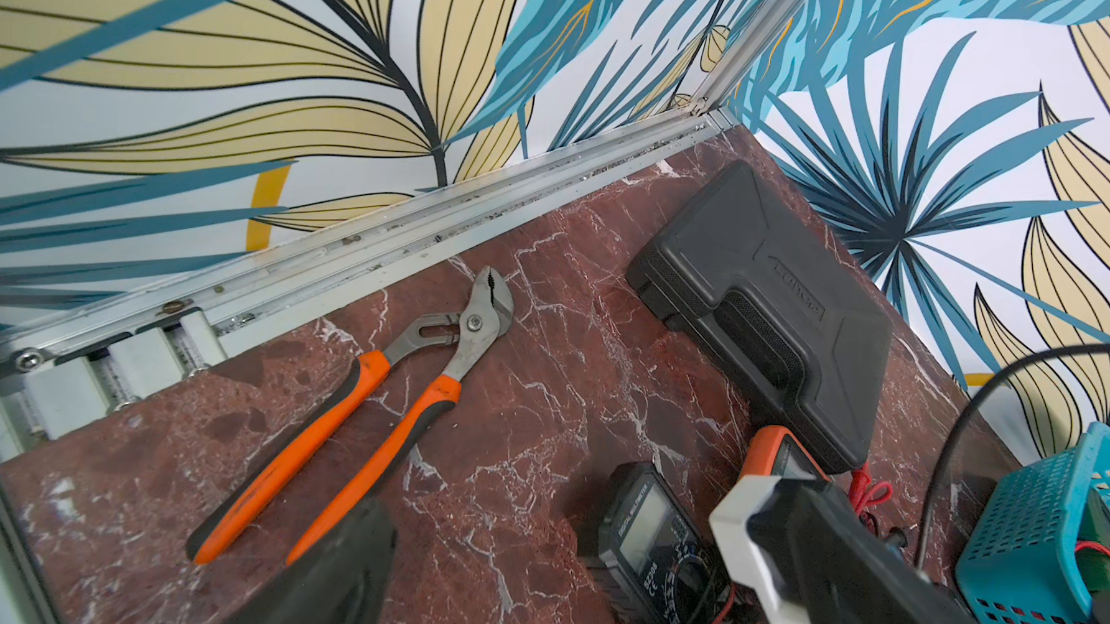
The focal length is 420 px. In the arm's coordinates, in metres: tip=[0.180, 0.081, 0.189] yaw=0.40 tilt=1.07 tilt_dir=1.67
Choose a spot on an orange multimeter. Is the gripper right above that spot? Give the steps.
Orange multimeter: pixel (778, 455)
Spot straight below the gripper: (437, 527)
Offset right in the picture: about 0.226 m
Offset up in the picture: about 0.044 m
Picture right, in the arm's axes = (cos(yaw), sin(yaw)) = (cos(0.40), sin(0.40)) = (0.921, 0.389)
Picture up, in the arm's axes = (-sin(yaw), cos(yaw)) = (-0.389, 0.921)
Move = offset right * picture right + offset up * picture up = 0.226 * (0.921, 0.389) + 0.044 * (-0.389, 0.921) = (0.191, 0.128) m
Target = tip + move = (0.180, 0.081) + (0.191, 0.128) = (0.371, 0.209) m
Length of the move = sqrt(0.191^2 + 0.128^2) = 0.230 m
Lined up (within 0.02 m)? 0.230 >= 0.02, so no
